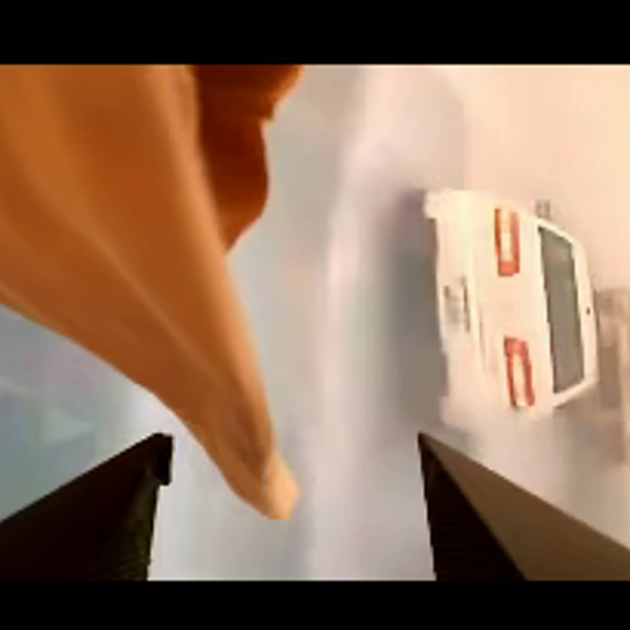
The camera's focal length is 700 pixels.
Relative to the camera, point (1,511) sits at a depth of 20.9 centimetres.
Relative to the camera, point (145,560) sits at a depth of 14.8 centimetres.
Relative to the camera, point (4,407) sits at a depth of 21.3 centimetres.
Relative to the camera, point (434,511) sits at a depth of 15.1 centimetres.
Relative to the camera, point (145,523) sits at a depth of 14.6 centimetres.
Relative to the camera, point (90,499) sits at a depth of 12.3 centimetres.
